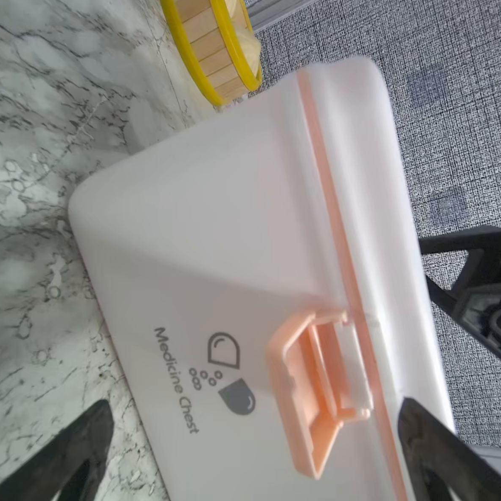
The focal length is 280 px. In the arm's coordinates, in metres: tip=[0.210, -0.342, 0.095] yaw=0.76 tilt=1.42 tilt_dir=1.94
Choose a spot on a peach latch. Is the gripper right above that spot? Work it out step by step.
Peach latch: at (321, 390)
Going straight down, the gripper lands at: (63, 431)
Offset right in the picture ≈ 0.020 m
Offset up in the picture ≈ 0.009 m
Picture right, in the arm's axes = (cos(yaw), sin(yaw)) = (cos(0.76), sin(0.76)) = (0.725, 0.689)
Picture up, in the arm's axes = (-sin(yaw), cos(yaw)) = (-0.689, 0.725)
Move = offset right · picture right + offset up · picture up = 0.020 · (0.725, 0.689) + 0.009 · (-0.689, 0.725) = (0.008, 0.020) m
New position = tip + move = (0.210, -0.342) + (0.008, 0.020) = (0.218, -0.322) m
Length of the move = √(0.008² + 0.020²) = 0.022 m
Lined up (within 0.02 m)? 0.022 ≥ 0.02, so no
